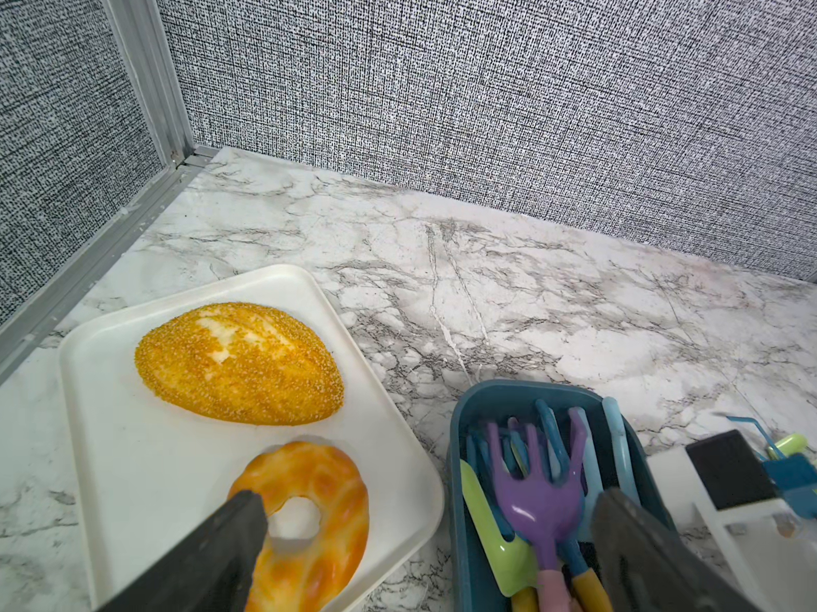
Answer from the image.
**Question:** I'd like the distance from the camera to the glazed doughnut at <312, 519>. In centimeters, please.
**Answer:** Somewhere near 26.0 centimeters.

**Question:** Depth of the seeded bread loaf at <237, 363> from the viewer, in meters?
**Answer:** It's 0.267 meters away.

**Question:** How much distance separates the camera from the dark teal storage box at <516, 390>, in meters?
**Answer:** Close to 0.299 meters.

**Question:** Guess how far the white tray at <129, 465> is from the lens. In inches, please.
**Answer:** About 10.2 inches.

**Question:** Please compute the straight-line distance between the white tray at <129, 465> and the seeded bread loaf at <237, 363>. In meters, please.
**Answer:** I get 0.104 meters.

